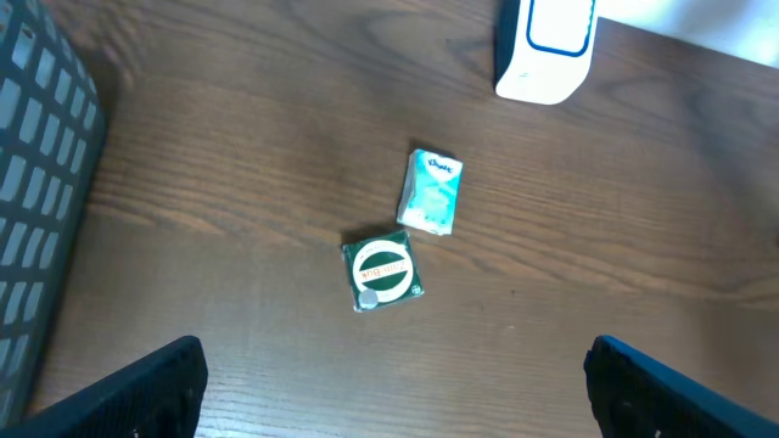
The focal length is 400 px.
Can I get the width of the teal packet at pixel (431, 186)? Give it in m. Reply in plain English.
To fit around the teal packet at pixel (431, 186), the fingers should spread 0.052 meters.
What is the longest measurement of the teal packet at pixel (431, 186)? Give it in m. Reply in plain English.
The maximum extent of the teal packet at pixel (431, 186) is roughly 0.076 meters.
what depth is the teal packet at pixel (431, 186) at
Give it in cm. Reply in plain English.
From the lens, the teal packet at pixel (431, 186) is about 37.9 centimeters away.
